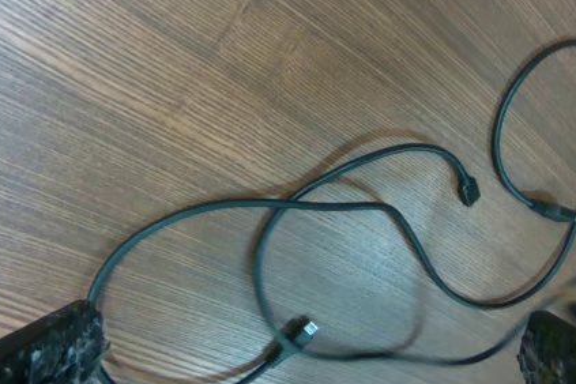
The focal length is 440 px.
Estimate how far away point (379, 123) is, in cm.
30.4
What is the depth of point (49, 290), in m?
0.256
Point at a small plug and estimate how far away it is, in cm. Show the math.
Location: (300, 328)
Endpoints: (269, 361), (310, 321)
Size in the image = √((310 - 269)² + (361 - 321)²) = 57 px
Actual size ≈ 4.3 cm
Depth = focal length × actual size / size in the image = 440 × 4.3 / 57 = 33.2 cm
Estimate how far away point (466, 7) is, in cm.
30.2
